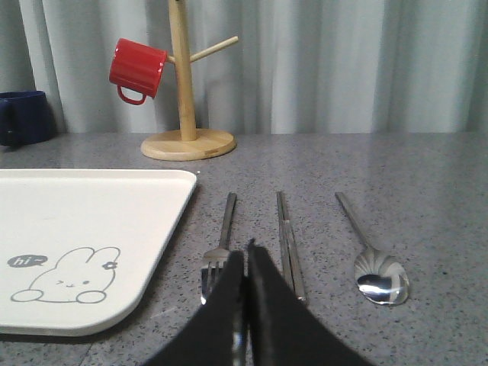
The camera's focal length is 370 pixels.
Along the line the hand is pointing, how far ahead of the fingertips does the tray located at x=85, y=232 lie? 0.207m along the approach axis.
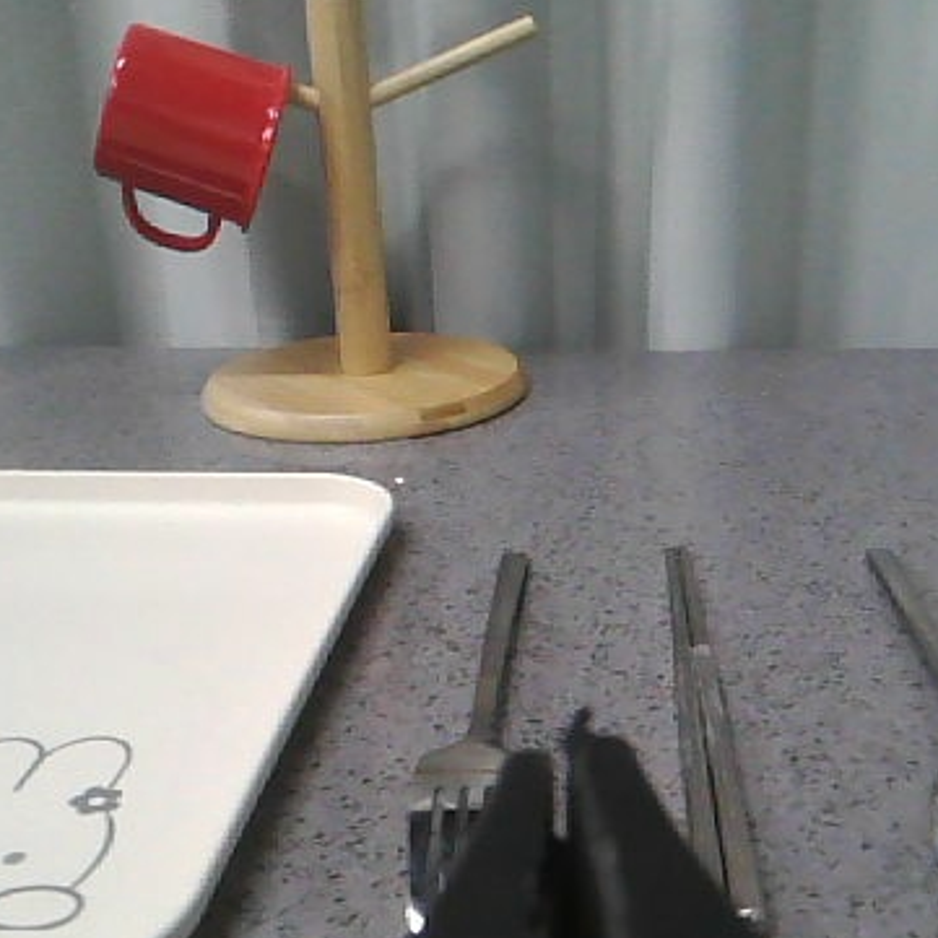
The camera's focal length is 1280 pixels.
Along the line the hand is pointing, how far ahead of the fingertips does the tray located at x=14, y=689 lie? 0.206m along the approach axis.
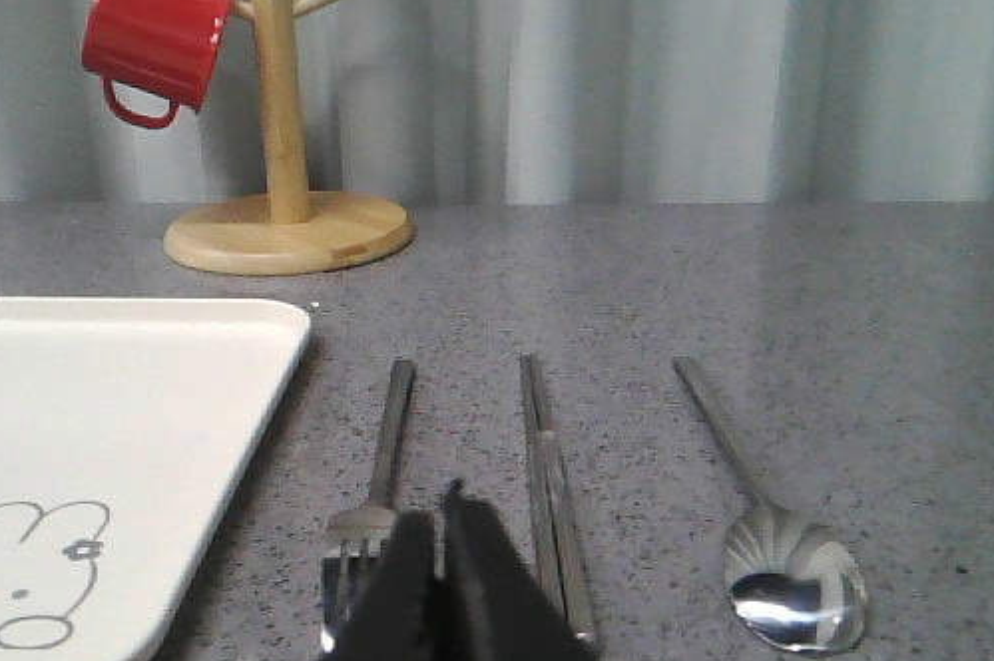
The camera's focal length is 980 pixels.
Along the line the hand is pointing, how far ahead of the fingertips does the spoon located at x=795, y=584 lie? 0.129m along the approach axis.
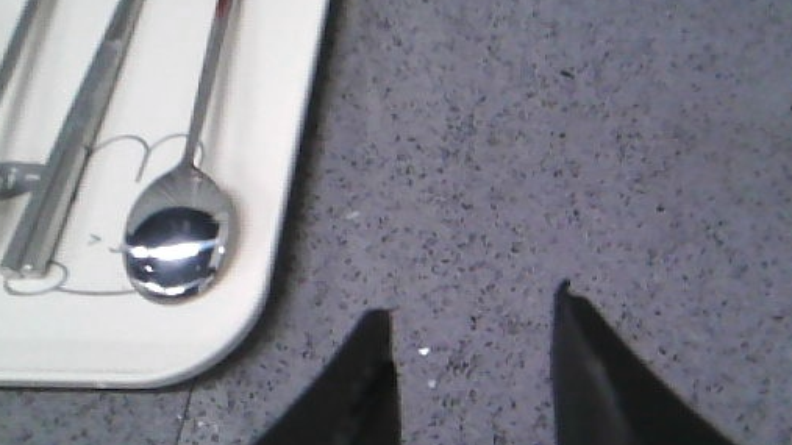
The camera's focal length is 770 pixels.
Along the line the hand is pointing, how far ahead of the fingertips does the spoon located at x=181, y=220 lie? 0.142m along the approach axis.
